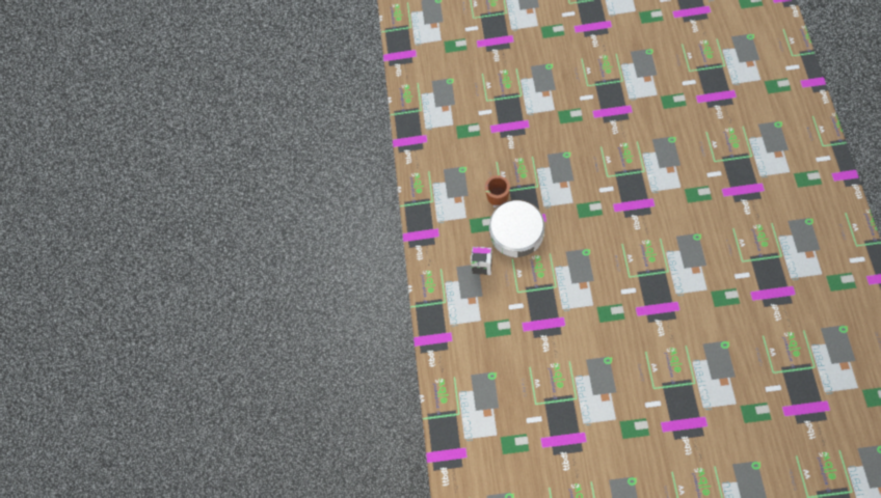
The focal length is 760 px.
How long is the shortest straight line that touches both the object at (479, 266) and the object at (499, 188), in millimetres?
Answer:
91 mm
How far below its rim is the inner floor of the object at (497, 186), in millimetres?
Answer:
34 mm
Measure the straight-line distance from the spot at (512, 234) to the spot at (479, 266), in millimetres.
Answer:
72 mm
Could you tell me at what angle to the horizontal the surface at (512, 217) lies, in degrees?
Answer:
0 degrees
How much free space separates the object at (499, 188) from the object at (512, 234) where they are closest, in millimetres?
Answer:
9 mm
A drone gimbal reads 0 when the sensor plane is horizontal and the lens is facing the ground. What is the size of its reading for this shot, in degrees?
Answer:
21 degrees
